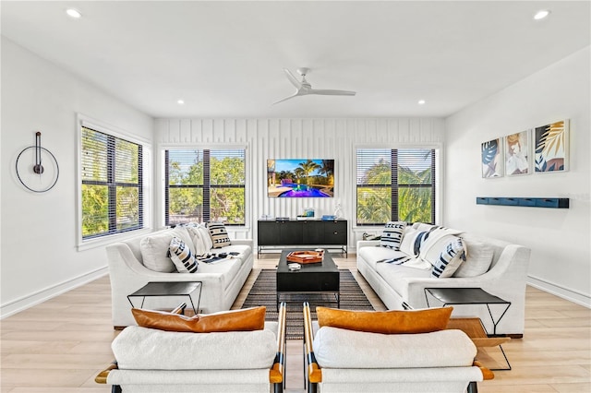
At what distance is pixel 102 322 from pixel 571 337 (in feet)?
13.9

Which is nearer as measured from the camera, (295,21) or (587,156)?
(295,21)

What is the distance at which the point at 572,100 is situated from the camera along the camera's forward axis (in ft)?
12.0

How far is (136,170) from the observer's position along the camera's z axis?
6.11 metres

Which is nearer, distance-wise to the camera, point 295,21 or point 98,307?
point 295,21

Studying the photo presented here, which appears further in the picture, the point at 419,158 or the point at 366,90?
the point at 419,158

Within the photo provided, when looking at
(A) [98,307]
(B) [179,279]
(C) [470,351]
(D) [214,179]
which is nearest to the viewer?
(C) [470,351]

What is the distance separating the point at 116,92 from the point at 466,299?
17.6 feet

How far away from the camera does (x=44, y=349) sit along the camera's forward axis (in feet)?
8.21

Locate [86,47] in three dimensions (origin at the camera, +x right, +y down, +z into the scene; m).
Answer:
(-2.27, -1.62, 3.42)

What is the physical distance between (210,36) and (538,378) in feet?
12.8

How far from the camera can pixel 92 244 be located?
4.62m

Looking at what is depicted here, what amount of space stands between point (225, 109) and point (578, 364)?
5.69 metres

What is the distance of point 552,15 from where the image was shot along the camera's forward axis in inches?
110

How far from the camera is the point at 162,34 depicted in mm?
3107

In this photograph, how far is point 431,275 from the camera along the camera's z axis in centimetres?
302

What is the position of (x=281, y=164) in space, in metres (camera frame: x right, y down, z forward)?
(-0.30, -0.67, 6.61)

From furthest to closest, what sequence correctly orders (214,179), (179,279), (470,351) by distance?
(214,179)
(179,279)
(470,351)

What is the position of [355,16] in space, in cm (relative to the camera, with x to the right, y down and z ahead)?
(53, -161, 280)

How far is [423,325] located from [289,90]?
13.9ft

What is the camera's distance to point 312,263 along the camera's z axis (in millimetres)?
3645

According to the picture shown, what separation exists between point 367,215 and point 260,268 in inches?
110

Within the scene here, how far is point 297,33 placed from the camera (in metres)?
3.10
